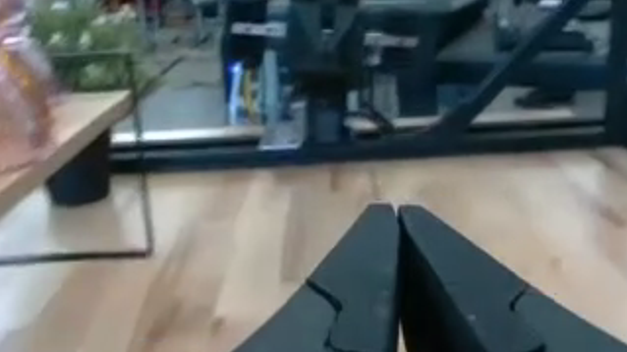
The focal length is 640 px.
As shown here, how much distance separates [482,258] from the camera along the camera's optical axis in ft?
0.27

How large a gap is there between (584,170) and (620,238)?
107mm

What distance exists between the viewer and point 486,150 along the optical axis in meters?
0.57

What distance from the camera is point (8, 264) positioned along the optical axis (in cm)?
45.3

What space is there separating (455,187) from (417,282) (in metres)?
0.43

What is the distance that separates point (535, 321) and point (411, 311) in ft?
0.08

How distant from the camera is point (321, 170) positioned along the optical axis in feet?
1.81

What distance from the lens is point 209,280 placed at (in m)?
0.42

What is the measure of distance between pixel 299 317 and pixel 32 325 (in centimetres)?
37.0

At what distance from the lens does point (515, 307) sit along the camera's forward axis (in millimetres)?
69

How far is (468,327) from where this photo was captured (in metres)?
0.07

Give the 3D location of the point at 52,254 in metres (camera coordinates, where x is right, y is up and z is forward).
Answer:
(-0.183, -0.054, 0.460)

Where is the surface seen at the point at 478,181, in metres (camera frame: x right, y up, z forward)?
(0.135, -0.004, 0.516)

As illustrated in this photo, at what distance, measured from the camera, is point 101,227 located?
0.49 m

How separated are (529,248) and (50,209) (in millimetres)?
368

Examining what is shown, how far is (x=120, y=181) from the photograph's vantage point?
1.827ft

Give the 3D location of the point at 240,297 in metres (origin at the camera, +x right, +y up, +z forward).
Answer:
(-0.044, -0.074, 0.402)
